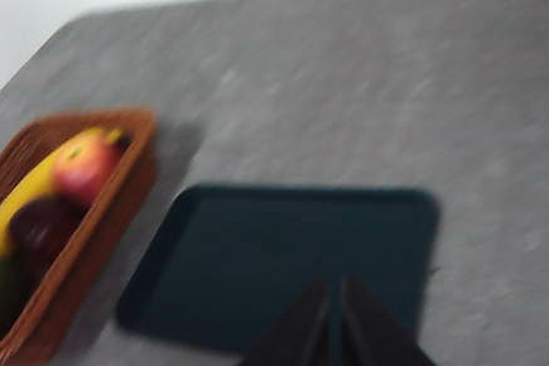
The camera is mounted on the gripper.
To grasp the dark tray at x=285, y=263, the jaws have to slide left.
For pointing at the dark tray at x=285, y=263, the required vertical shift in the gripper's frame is down.
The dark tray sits 19 inches from the camera.
